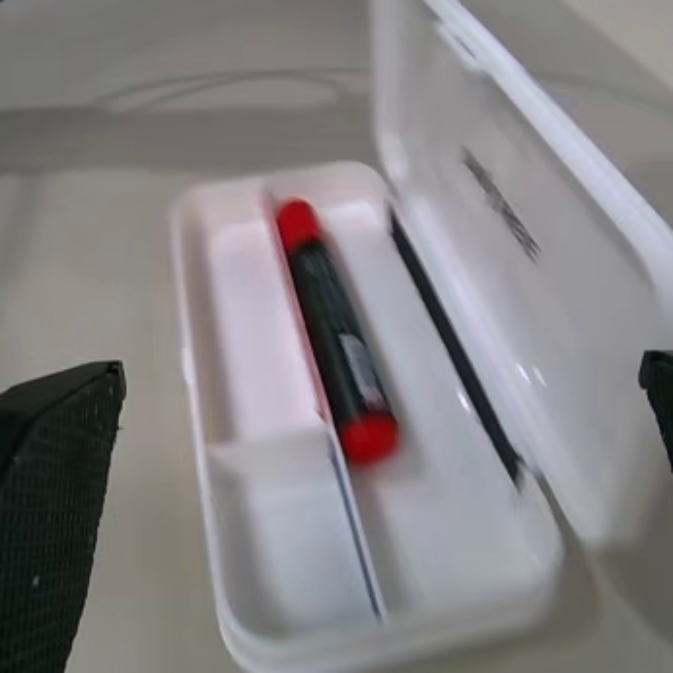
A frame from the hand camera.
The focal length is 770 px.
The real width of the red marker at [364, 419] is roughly 0.015 meters.
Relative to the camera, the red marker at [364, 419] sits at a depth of 0.211 meters.
